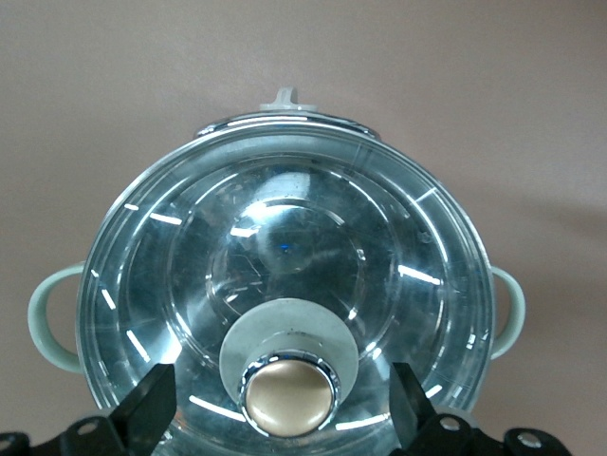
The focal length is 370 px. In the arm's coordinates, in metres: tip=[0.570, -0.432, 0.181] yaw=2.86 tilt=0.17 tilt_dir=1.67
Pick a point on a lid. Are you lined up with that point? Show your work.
Lid: pixel (291, 204)
Going straight down, the gripper lands at: (283, 371)
Error right in the image ≈ 0.008 m
Error up in the image ≈ 0.064 m
Image right, in the arm's axes = (cos(yaw), sin(yaw)) = (cos(2.86), sin(2.86)) = (-0.961, 0.278)
Image up, in the arm's axes = (-sin(yaw), cos(yaw)) = (-0.278, -0.961)
Move = error right × image right + error up × image up = 0.008 × (-0.961, 0.278) + 0.064 × (-0.278, -0.961) = (-0.025, -0.059) m
Goal = tip + move = (0.570, -0.432) + (-0.025, -0.059) = (0.545, -0.491) m
Distance to move = √((-0.025)² + (-0.059)²) = 0.064 m
Lined up (within 0.02 m)? 0.064 ≥ 0.02, so no
